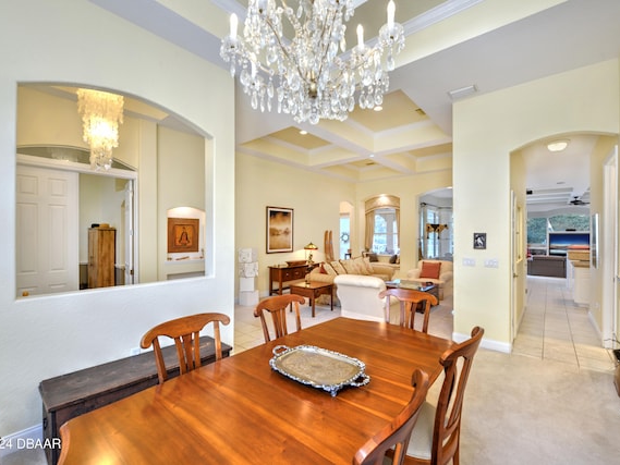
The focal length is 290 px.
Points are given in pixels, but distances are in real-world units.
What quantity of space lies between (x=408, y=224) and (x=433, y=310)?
11.0 ft

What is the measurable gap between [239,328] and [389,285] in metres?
2.89

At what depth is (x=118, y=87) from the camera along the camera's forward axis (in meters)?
2.46

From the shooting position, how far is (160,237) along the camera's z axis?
4699 millimetres

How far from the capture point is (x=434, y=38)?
2773mm

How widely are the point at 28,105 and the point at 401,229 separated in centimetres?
776

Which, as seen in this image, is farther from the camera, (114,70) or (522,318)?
(522,318)

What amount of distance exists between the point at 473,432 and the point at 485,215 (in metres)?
2.44

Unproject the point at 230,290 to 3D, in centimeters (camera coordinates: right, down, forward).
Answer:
(-88, 64, 325)

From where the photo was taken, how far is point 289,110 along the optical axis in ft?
8.34

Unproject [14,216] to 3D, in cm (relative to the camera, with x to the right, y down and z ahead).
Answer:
(-201, -11, 206)

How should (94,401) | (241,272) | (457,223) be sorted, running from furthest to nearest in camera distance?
1. (241,272)
2. (457,223)
3. (94,401)

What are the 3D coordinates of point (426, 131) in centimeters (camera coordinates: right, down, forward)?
(215, -186, 521)

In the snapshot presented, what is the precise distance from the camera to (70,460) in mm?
937

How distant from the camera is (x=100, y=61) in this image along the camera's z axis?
2374 mm

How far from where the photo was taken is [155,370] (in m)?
2.24

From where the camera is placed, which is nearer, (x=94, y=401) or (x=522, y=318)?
(x=94, y=401)

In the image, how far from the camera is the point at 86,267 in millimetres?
5450

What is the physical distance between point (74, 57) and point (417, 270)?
6.79m

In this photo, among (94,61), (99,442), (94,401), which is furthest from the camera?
(94,61)

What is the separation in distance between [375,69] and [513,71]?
196cm

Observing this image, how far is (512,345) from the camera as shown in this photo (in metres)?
3.60

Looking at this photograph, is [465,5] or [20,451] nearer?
[20,451]
